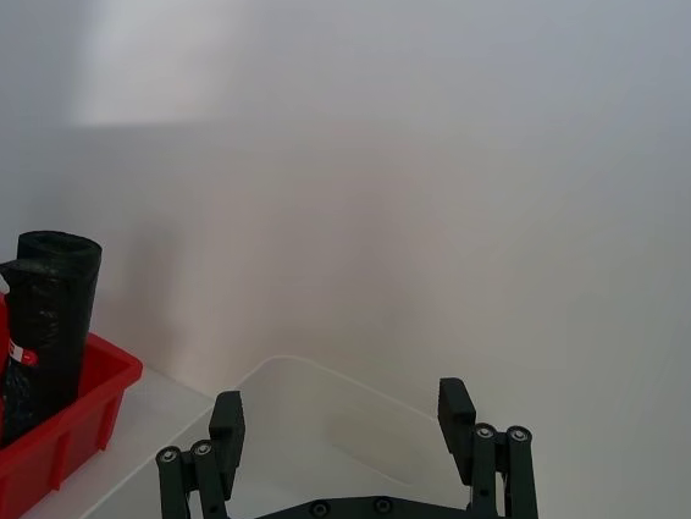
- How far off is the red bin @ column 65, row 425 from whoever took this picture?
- Close to 11.4 inches.
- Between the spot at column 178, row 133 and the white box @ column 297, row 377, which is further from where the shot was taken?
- The spot at column 178, row 133 lies farther out.
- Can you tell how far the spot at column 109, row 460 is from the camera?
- 14.2 inches from the camera.
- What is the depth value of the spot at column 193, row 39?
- About 16.0 inches from the camera.
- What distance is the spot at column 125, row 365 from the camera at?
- Maybe 14.1 inches.
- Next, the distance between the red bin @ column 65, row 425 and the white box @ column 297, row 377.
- roughly 6.1 inches
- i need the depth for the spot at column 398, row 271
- The spot at column 398, row 271 sits about 15.7 inches away.
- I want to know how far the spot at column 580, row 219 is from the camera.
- I'd say 13.8 inches.
